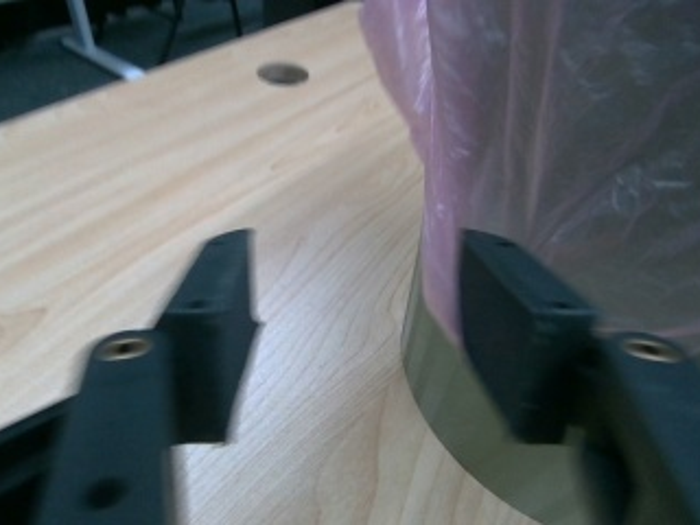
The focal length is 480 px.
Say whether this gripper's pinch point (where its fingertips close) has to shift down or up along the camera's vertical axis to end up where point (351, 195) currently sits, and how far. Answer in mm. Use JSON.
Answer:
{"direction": "up", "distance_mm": 53}

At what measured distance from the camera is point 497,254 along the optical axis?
3.65 inches

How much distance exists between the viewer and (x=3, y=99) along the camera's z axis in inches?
59.60

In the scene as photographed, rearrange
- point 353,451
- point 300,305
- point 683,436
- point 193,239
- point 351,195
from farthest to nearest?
point 351,195 > point 193,239 > point 300,305 > point 353,451 > point 683,436

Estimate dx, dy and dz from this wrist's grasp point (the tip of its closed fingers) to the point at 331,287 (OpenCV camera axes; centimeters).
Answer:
(-1.2, 0.7, 15.2)

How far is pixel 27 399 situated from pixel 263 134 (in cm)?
24.8

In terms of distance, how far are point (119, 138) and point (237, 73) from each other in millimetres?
147

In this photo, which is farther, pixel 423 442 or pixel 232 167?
pixel 232 167

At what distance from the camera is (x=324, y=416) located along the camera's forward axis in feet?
0.692

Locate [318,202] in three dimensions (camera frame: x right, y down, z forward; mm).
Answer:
(-22, -40, 319)

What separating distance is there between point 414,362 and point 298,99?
0.935 ft

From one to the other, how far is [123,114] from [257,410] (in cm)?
28.0

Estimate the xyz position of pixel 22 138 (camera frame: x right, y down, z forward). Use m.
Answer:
(-0.239, -0.090, 0.329)

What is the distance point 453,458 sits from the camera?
20.6cm

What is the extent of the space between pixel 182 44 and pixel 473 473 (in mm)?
2143

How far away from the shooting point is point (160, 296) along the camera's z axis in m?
0.244

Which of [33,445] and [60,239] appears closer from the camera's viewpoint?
[33,445]

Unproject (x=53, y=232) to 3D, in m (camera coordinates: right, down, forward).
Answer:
(-0.175, -0.017, 0.267)

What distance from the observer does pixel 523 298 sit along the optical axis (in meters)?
0.078

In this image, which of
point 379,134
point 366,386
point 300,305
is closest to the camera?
point 366,386

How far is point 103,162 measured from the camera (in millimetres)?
320

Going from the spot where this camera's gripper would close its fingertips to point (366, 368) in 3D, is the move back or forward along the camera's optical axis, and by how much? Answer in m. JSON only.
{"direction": "forward", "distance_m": 0.118}

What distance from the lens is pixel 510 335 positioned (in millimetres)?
81

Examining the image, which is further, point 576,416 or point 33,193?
point 33,193

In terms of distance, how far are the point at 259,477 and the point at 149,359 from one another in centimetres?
14.1

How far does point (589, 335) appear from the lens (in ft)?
0.244

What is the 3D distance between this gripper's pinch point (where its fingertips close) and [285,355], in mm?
127
